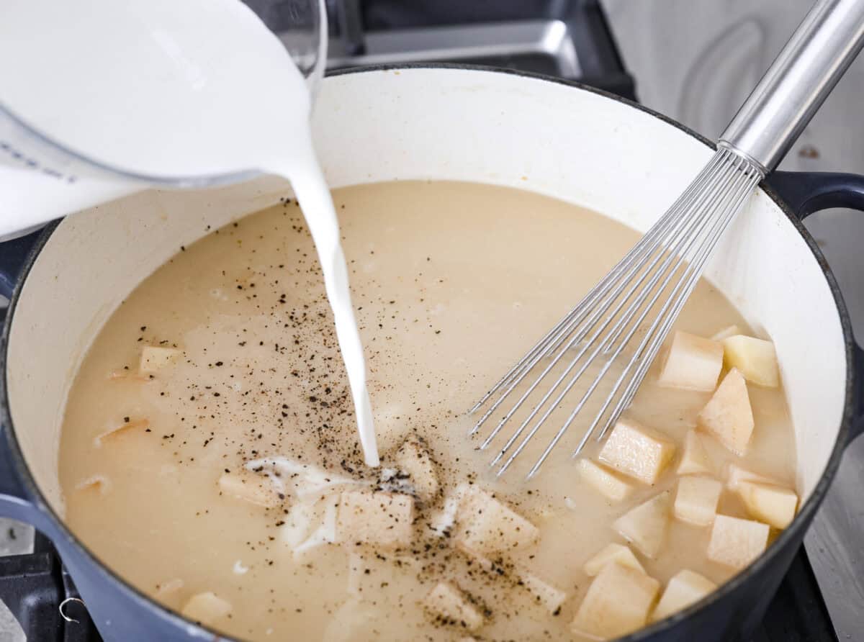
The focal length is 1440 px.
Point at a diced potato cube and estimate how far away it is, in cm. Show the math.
Position in the image: (729, 414)
Endpoints: (729, 371), (733, 452)
Size in pixels = √((733 − 729)² + (452 − 371)²) = 81 px
Real size ≈ 2.5 cm
Depth = focal length × real size / size in pixels = 1440 × 2.5 / 81 = 44.4 cm
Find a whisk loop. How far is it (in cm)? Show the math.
Position in the image: (621, 314)
Endpoints: (493, 465), (752, 162)
Size in pixels = √((752 − 493)² + (465 − 162)²) = 399 px
Real size ≈ 12.5 cm
Depth = focal length × real size / size in pixels = 1440 × 12.5 / 399 = 45.1 cm
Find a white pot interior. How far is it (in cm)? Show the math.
Position in the image: (437, 147)
Endpoints: (44, 250), (782, 214)
Size in pixels = √((782 − 44)² + (250 − 214)²) = 739 px
Real size ≈ 25.1 cm
Depth = focal length × real size / size in pixels = 1440 × 25.1 / 739 = 48.9 cm
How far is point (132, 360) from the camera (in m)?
0.46
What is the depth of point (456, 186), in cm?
52.9
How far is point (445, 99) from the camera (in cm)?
50.6
